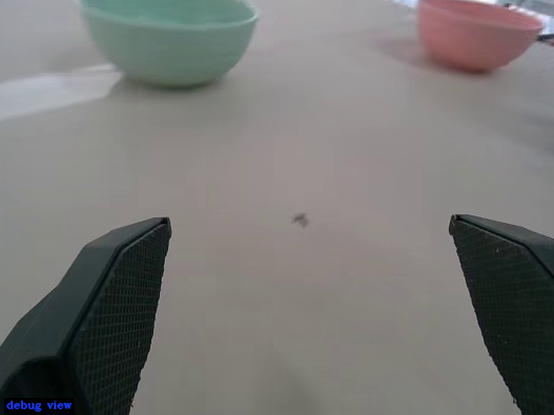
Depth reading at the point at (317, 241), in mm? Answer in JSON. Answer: {"result_mm": 203}
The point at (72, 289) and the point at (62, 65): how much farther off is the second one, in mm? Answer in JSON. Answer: {"result_mm": 272}
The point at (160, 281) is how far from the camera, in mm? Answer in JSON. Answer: {"result_mm": 97}
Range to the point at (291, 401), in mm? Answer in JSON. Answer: {"result_mm": 135}
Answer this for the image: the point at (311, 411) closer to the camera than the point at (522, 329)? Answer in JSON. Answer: {"result": false}
